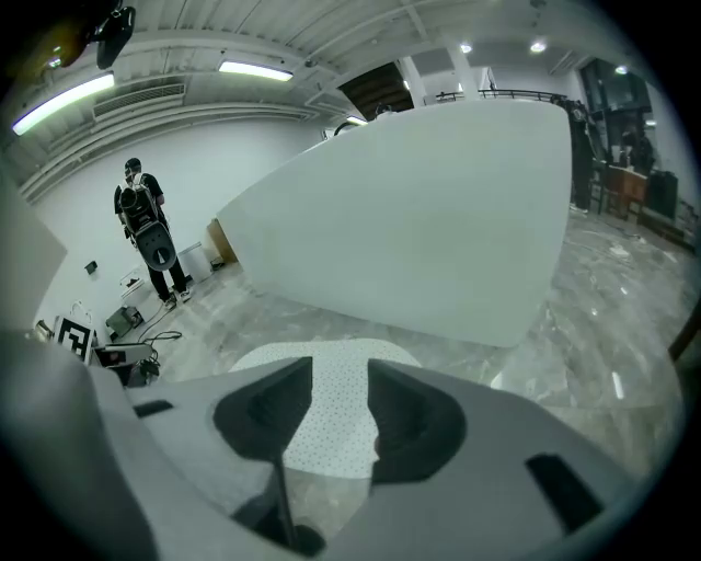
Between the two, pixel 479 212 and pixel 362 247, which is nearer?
pixel 479 212

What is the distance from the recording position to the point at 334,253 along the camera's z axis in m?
0.480

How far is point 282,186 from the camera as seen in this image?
1.421ft

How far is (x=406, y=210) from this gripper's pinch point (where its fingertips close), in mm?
306

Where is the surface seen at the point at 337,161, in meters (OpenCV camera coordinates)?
(-0.016, -0.257, 0.314)

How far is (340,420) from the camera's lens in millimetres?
314

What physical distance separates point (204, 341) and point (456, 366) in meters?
1.080

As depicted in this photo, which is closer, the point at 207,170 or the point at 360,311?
the point at 360,311

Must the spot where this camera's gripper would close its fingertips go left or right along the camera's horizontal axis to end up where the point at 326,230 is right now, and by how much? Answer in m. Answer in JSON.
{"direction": "left", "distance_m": 0.043}

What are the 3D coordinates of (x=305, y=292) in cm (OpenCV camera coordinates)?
(-17.4, 5.2, 70.2)

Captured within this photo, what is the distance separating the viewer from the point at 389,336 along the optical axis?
49.9 centimetres

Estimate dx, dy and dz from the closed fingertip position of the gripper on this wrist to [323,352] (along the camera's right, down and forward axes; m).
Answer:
(-0.062, 0.178, 0.395)

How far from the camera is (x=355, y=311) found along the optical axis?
23.20 inches

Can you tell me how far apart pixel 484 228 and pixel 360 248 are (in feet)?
0.912

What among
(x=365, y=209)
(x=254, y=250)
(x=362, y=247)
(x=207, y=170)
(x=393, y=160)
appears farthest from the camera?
(x=207, y=170)

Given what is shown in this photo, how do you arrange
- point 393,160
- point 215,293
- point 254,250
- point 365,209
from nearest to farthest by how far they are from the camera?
point 393,160
point 365,209
point 254,250
point 215,293

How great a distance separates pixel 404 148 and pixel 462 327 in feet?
1.443

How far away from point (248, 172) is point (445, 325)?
11.667 feet

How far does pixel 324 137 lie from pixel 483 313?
5.183m

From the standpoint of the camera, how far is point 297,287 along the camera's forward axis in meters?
0.717

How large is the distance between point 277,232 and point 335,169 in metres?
0.335

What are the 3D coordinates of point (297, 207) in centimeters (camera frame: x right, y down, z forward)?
(-13.9, -21.1, 44.9)

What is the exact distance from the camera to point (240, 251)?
33.63 inches

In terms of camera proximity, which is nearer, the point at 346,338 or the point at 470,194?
the point at 470,194

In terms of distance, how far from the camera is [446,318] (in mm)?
397

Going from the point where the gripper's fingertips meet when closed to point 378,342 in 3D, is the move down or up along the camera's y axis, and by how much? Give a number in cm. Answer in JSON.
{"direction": "down", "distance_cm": 14.0}

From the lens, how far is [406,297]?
1.412ft
